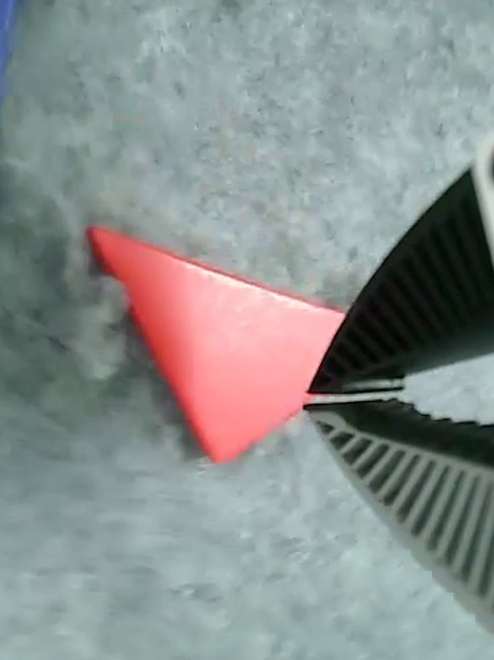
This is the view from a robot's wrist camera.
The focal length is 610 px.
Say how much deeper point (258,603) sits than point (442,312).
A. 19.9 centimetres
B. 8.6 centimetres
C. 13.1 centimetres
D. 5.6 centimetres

B

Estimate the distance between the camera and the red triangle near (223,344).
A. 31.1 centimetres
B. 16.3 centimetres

B

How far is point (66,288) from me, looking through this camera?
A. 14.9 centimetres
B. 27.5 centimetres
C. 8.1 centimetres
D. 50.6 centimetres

A

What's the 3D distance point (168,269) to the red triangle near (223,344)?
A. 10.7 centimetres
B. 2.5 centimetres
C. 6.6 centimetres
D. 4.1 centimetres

B

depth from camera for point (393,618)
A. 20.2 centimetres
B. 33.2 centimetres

A

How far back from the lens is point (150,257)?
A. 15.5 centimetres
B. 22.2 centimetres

A

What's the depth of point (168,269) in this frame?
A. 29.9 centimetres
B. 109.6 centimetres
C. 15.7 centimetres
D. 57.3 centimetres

C

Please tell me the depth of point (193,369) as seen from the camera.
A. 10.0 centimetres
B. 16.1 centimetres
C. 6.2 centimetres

B

